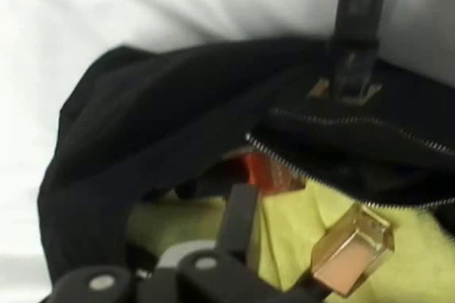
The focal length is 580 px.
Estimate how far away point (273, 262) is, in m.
0.345
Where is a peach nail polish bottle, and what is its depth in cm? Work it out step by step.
Position in the image: (350, 257)
Opposite edges: (321, 283), (382, 219)
Size in pixels = √((382 - 321)² + (283 - 219)²) = 88 px
True size ≈ 4.9 cm
Distance from the camera = focal length · true size / size in pixels = 580 · 4.9 / 88 = 32.3 cm
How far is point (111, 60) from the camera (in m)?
0.339
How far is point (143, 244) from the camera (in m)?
0.303
